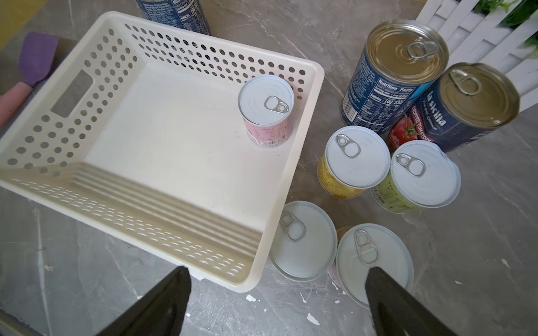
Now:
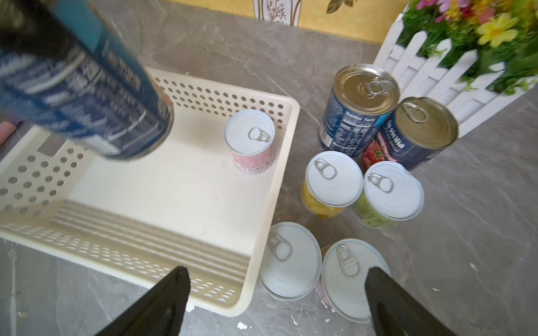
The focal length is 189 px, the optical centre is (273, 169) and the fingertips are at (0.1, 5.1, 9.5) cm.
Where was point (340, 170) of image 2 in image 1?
[365, 147]
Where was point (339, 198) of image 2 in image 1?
[361, 179]
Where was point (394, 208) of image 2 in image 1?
[424, 194]
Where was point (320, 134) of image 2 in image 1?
[343, 107]
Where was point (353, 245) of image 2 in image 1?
[374, 230]
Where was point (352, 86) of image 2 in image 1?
[389, 48]
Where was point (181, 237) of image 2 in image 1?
[192, 207]
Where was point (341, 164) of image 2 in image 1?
[366, 141]
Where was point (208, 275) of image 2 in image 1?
[218, 246]
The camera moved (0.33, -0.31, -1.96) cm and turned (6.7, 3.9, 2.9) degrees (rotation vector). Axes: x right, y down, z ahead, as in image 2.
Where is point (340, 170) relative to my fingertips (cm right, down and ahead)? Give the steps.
Same point in image 1: (365, 147)
Lens distortion: small
With the camera's turn undone = (365, 147) rotated by (-6.7, -3.9, -2.9) degrees = (348, 165)
Disparity in x = 348 - 340 = 8 px, too small to triangulate
Depth ≈ 25.5 cm
Right of the camera = (x - centre x) * depth / focal length = (340 - 273) * 25.5 / 189 = 9.0 cm
Down from the camera = (y - centre y) * depth / focal length = (170 - 169) * 25.5 / 189 = 0.1 cm
Offset = (right, down, depth) - fingertips = (9.0, 0.1, 25.5) - (0.1, 5.1, 9.5) = (8.9, -5.0, 16.0) cm
Between the fingers? no
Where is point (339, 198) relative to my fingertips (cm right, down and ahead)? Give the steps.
Same point in image 1: (361, 179)
Lens distortion: small
With the camera's turn undone = (361, 179) rotated by (-6.7, -3.9, -2.9) degrees = (348, 197)
Disparity in x = 348 - 339 = 9 px, too small to triangulate
Depth ≈ 24.0 cm
Right of the camera ≈ 8.3 cm
Down from the camera ≈ 3.5 cm
Offset = (right, down, depth) - fingertips = (8.3, 3.5, 24.0) - (0.1, 5.1, 9.5) = (8.2, -1.6, 14.5) cm
Between the fingers? no
